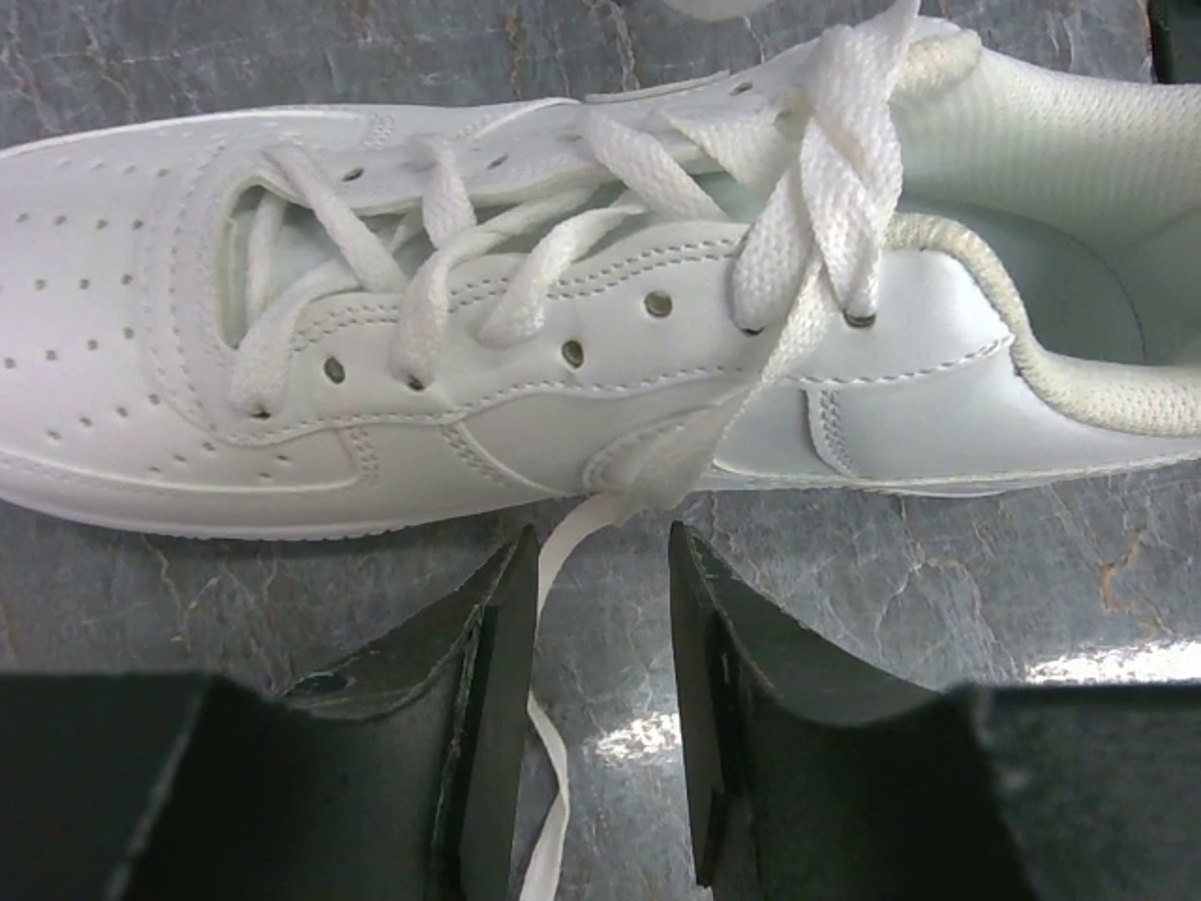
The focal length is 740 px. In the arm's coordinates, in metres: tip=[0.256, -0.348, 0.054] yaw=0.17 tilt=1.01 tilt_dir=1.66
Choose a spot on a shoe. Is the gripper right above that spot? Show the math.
Shoe: pixel (297, 320)
Where the gripper would land: (585, 546)
Gap right in the picture ≈ -0.050 m
Gap up in the picture ≈ 0.034 m
Picture right, in the arm's axes = (cos(yaw), sin(yaw)) = (cos(0.17), sin(0.17)) = (0.986, 0.169)
Picture up, in the arm's axes = (-sin(yaw), cos(yaw)) = (-0.169, 0.986)
Move = gap right × picture right + gap up × picture up = -0.050 × (0.986, 0.169) + 0.034 × (-0.169, 0.986) = (-0.055, 0.025) m
New position = tip + move = (0.256, -0.348) + (-0.055, 0.025) = (0.201, -0.323) m
Distance to move = √((-0.055)² + 0.025²) = 0.060 m
Lined up (within 0.02 m)? 0.060 ≥ 0.02, so no
